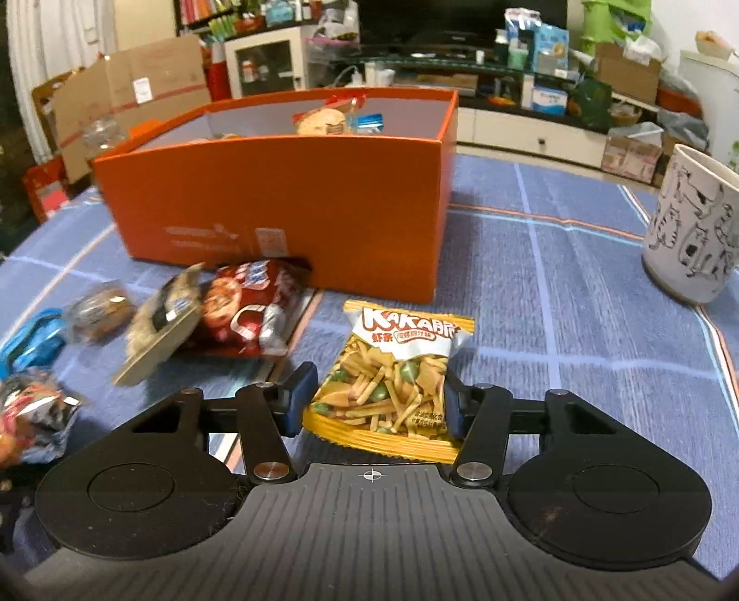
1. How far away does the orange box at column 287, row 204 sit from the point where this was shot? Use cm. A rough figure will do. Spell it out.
Eighteen centimetres
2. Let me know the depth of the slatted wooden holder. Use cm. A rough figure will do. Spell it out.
No slatted wooden holder in this image
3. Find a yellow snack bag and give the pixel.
column 393, row 384
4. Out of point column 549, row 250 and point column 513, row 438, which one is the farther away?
Point column 549, row 250
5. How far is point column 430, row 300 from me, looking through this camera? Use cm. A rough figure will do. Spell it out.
Twenty centimetres
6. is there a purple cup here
Nope
